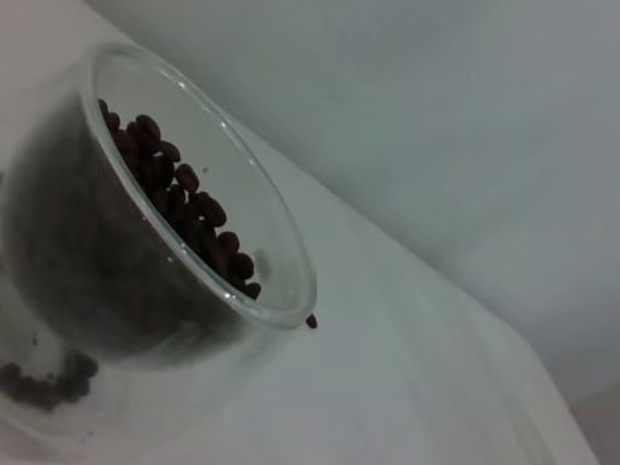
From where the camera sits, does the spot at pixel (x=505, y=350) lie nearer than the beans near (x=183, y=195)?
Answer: no
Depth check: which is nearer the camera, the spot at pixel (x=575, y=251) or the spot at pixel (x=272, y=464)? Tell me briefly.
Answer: the spot at pixel (x=272, y=464)
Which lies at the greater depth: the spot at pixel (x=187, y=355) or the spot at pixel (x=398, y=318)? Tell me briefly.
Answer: Farther: the spot at pixel (x=398, y=318)
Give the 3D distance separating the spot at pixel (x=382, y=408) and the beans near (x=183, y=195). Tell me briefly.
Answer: About 249 mm apart.
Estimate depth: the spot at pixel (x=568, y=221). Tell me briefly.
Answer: 769 mm.
